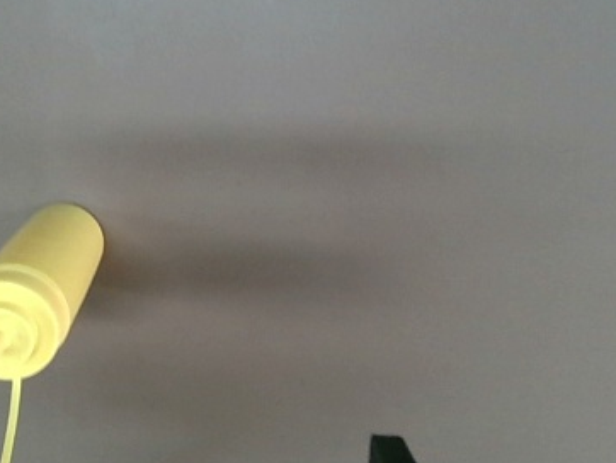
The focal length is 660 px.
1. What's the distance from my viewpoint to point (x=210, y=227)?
approximately 0.518 metres
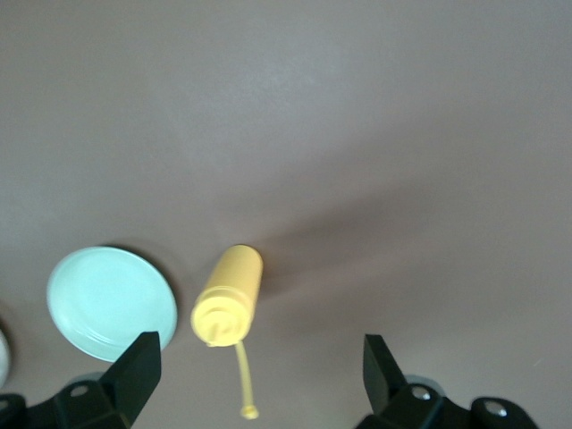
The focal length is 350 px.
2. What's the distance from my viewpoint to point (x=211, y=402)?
approximately 0.606 metres
